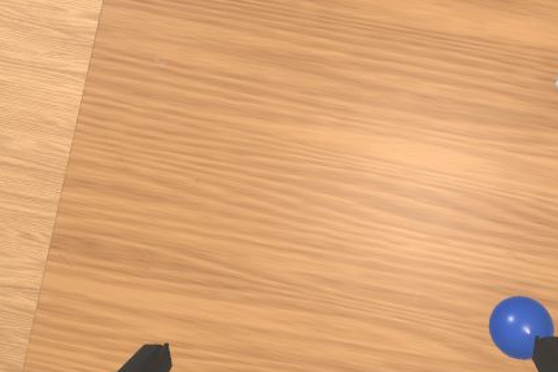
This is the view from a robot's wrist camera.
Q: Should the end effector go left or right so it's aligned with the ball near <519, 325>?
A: right
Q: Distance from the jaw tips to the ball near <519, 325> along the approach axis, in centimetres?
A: 5.9 cm
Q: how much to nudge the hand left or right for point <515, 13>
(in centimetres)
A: right by 7.6 cm
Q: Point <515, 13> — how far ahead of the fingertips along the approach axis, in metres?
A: 0.137 m
